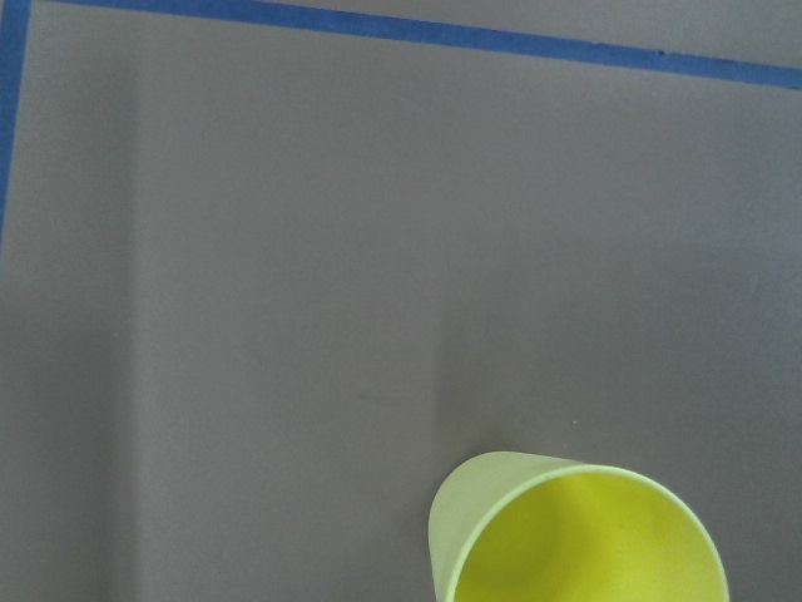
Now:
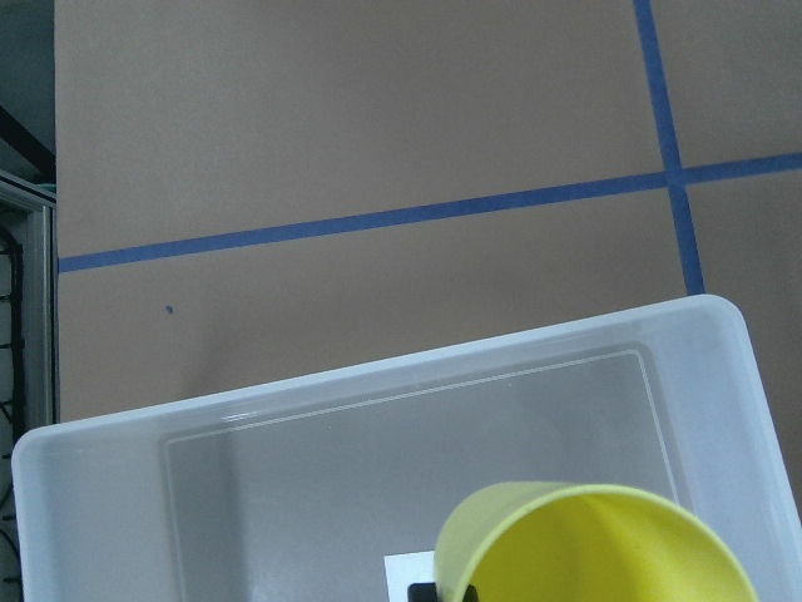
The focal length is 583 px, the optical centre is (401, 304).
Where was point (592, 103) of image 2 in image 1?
out of view
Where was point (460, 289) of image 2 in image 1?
out of view
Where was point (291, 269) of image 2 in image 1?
out of view
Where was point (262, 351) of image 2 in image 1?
out of view
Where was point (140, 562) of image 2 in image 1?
out of view
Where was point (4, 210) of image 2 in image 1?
out of view
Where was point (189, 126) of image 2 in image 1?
out of view
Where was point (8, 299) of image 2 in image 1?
out of view
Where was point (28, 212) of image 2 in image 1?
out of view
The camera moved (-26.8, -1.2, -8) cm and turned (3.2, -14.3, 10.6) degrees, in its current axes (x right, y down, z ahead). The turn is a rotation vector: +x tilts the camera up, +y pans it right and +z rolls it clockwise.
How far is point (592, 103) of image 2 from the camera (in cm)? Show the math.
Match in image 1: out of view, so can't triangulate
Depth ≈ 35.4 cm
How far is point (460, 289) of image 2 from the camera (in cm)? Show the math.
Match in image 1: out of view, so can't triangulate
Depth ≈ 35.0 cm
